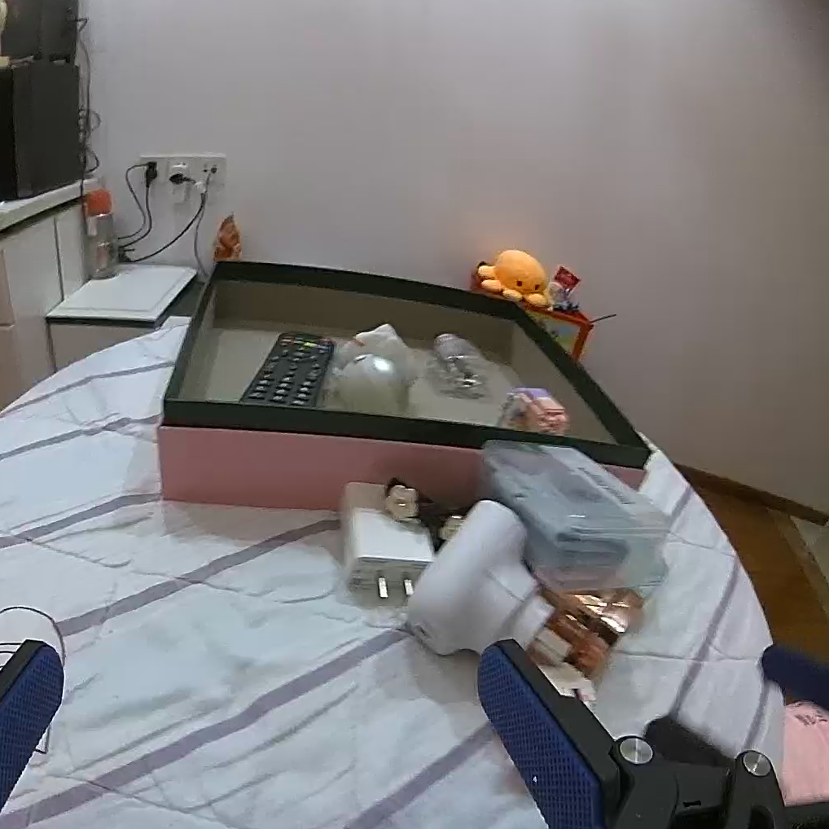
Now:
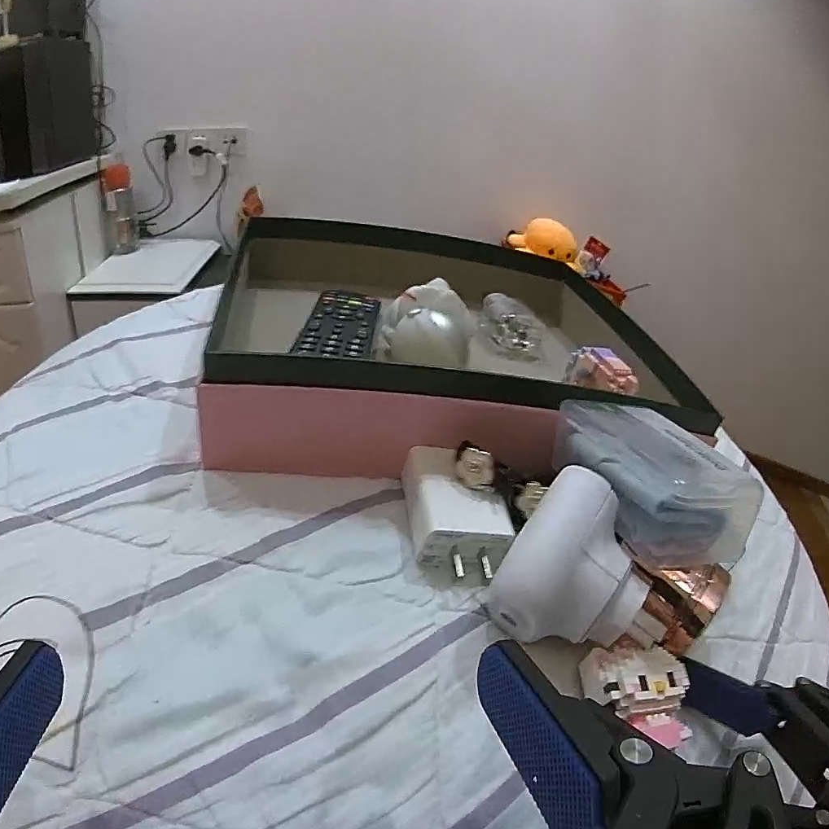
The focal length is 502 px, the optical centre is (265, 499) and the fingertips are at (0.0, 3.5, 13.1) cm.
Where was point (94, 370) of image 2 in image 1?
[69, 404]
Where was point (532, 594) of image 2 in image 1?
[442, 613]
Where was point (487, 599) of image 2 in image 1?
[407, 618]
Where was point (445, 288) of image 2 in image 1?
[391, 334]
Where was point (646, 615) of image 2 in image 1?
[550, 633]
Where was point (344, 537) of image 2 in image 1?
[282, 562]
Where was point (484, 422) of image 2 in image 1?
[413, 461]
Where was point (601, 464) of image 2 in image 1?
[514, 499]
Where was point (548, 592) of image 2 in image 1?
[456, 611]
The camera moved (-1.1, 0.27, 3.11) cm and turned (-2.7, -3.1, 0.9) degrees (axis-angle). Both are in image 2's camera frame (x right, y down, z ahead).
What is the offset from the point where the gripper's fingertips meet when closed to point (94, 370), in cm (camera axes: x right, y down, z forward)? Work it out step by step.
Same point in image 1: (69, 404)
Lens distortion: too large to triangulate
Depth by eye ≈ 28.6 cm
Right of the camera ≈ -10.5 cm
Down from the camera ≈ -7.9 cm
From the fingertips = (right, down, depth) − fingertips = (-10.5, -7.9, 28.6) − (0.0, 3.5, 13.1) = (-10.5, -11.4, 15.5) cm
Is that point where the fingertips would close? no
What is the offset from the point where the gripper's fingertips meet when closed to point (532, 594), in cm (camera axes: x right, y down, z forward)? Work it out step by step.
Same point in image 1: (442, 613)
Lens distortion: too large to triangulate
Depth by eye ≈ 14.7 cm
Right of the camera ≈ 8.8 cm
Down from the camera ≈ 3.1 cm
From the fingertips = (right, down, depth) − fingertips = (8.8, 3.1, 14.7) − (0.0, 3.5, 13.1) = (8.8, -0.4, 1.6) cm
Is that point where the fingertips would close? no
